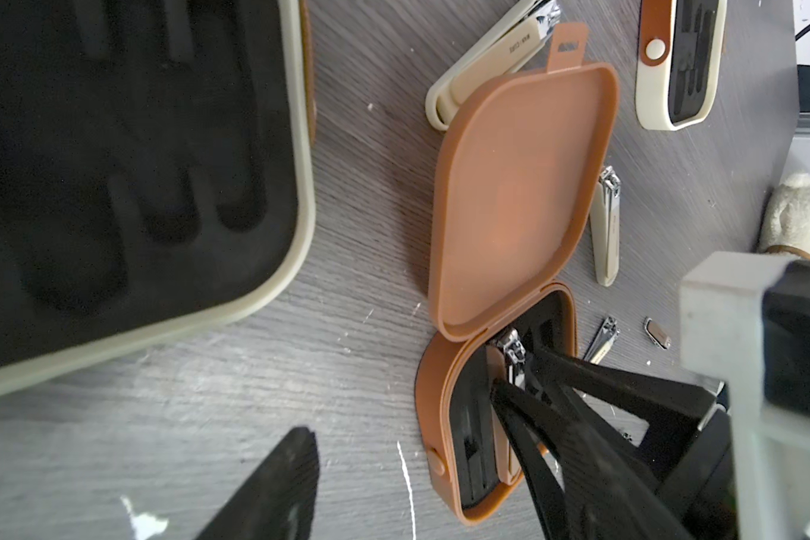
vertical offset of the open cream case at 66,129 from the tool axis in the gripper frame, in cm? A rough figure will do. Reply in plain English. Should be 7 centimeters up.
How far in the gripper's pointing direction does the brown lid at 518,191 lie beyond the fingertips, in cm? A rough figure will do. Reply in plain English. Roughly 9 centimeters.
Say whether the arm needs to shift left or right to align with the brown lid at 518,191. Reply in plain English. From what I can see, right.
distance left right from fingers to the open cream case at 66,129, in cm? A rough figure will do. Reply in plain English. 8 centimeters left to line up with the open cream case at 66,129.
